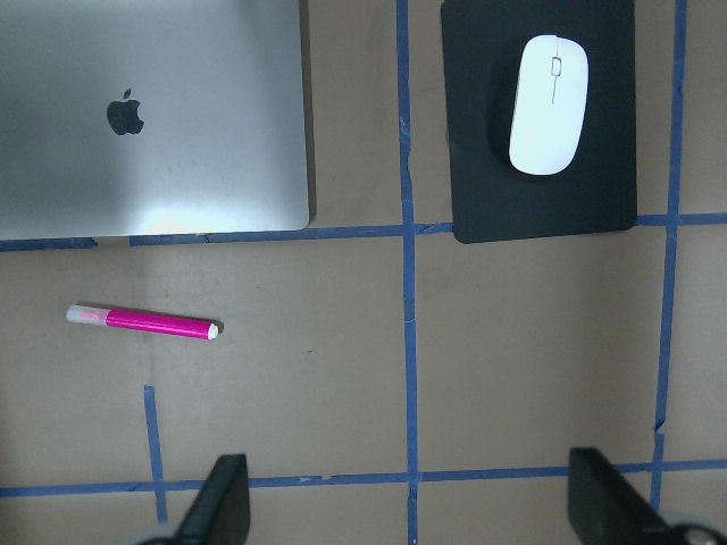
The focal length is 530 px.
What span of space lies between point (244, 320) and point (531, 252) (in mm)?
269

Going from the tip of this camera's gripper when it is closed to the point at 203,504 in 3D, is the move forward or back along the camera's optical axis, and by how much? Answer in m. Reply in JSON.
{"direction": "back", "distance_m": 0.042}

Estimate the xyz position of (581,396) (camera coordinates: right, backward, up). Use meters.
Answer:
(0.205, -0.503, -0.118)

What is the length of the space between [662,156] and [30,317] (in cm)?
59.2

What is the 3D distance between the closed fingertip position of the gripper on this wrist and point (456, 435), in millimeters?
369

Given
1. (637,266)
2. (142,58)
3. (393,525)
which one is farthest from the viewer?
(393,525)

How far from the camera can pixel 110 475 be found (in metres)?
0.510

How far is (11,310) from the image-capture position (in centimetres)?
48.4

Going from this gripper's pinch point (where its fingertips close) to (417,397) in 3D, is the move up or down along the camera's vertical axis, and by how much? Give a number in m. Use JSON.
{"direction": "down", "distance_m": 0.061}

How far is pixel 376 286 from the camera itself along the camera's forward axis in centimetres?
48.4

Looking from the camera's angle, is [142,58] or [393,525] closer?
[142,58]

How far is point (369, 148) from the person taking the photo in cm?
46.5

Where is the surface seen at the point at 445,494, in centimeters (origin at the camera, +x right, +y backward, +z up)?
(7.8, -51.7, -21.7)

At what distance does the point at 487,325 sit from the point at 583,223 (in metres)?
0.126

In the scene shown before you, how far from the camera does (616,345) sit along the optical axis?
0.496 m

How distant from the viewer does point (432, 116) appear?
0.461 meters

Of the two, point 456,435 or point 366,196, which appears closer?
point 366,196

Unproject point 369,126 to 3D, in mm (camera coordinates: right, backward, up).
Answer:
(3, -462, 128)

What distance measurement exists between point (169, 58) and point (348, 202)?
0.192m

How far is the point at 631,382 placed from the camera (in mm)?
501

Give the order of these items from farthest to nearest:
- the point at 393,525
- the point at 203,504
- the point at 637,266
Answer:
the point at 393,525, the point at 637,266, the point at 203,504

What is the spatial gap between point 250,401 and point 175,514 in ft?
0.461

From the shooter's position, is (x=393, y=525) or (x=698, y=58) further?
(x=393, y=525)

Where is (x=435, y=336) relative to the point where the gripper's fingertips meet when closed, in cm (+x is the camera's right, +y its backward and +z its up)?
(5.3, -33.2, -0.2)

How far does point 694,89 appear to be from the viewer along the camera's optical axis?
1.510 ft

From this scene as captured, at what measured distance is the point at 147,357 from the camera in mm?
492

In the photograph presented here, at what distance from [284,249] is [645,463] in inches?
16.00
